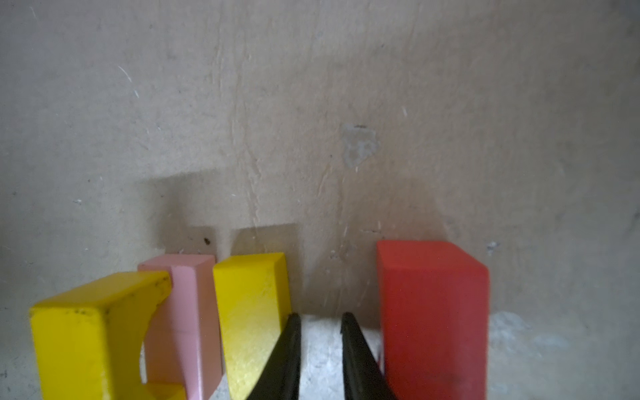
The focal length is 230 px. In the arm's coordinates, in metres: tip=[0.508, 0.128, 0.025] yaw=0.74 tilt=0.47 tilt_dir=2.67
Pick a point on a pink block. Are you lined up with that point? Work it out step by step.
Pink block: at (188, 312)
Spot straight below the gripper: (320, 314)
Offset right in the image ≈ -0.054 m
Offset up in the image ≈ 0.005 m
Image right, in the arm's axes = (cos(yaw), sin(yaw)) = (cos(0.74), sin(0.74)) = (0.738, 0.674)
Image up, in the arm's axes = (-sin(yaw), cos(yaw)) = (-0.674, 0.738)
Move = offset right × image right + offset up × image up = -0.054 × (0.738, 0.674) + 0.005 × (-0.674, 0.738) = (-0.043, -0.033) m
New position = tip + move = (0.508, 0.128) + (-0.043, -0.033) = (0.465, 0.095) m
Distance to move = √((-0.043)² + (-0.033)²) = 0.054 m
Lined up (within 0.02 m)? 0.054 ≥ 0.02, so no
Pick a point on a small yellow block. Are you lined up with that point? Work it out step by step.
Small yellow block: at (252, 312)
Spot straight below the gripper: (320, 314)
Offset right in the image ≈ -0.024 m
Offset up in the image ≈ 0.007 m
Image right, in the arm's axes = (cos(yaw), sin(yaw)) = (cos(0.74), sin(0.74)) = (0.738, 0.674)
Image up, in the arm's axes = (-sin(yaw), cos(yaw)) = (-0.674, 0.738)
Move = offset right × image right + offset up × image up = -0.024 × (0.738, 0.674) + 0.007 × (-0.674, 0.738) = (-0.022, -0.011) m
New position = tip + move = (0.508, 0.128) + (-0.022, -0.011) = (0.486, 0.117) m
Distance to move = √((-0.022)² + (-0.011)²) = 0.025 m
Lined up (within 0.02 m)? 0.025 ≥ 0.02, so no
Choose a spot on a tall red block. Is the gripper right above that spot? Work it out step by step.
Tall red block: at (432, 312)
Spot straight below the gripper: (320, 314)
Offset right in the image ≈ 0.039 m
Offset up in the image ≈ 0.020 m
Image right, in the arm's axes = (cos(yaw), sin(yaw)) = (cos(0.74), sin(0.74)) = (0.738, 0.674)
Image up, in the arm's axes = (-sin(yaw), cos(yaw)) = (-0.674, 0.738)
Move = offset right × image right + offset up × image up = 0.039 × (0.738, 0.674) + 0.020 × (-0.674, 0.738) = (0.015, 0.041) m
New position = tip + move = (0.508, 0.128) + (0.015, 0.041) = (0.523, 0.169) m
Distance to move = √(0.015² + 0.041²) = 0.044 m
Lined up (within 0.02 m)? 0.044 ≥ 0.02, so no
